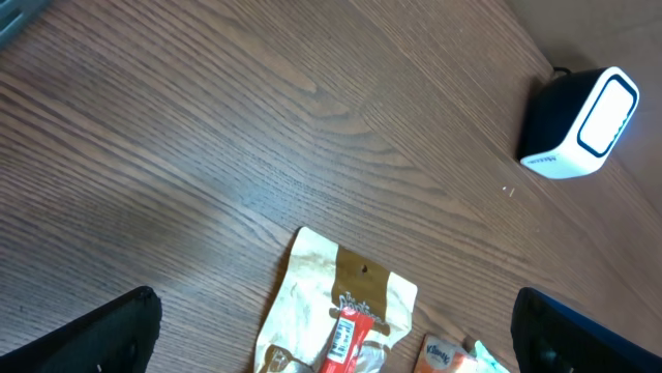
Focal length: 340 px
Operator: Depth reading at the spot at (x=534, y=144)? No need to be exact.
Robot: Around 41 centimeters.
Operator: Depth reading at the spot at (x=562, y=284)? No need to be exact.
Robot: Around 49 centimeters.
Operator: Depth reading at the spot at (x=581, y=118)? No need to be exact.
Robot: Around 37 centimeters.
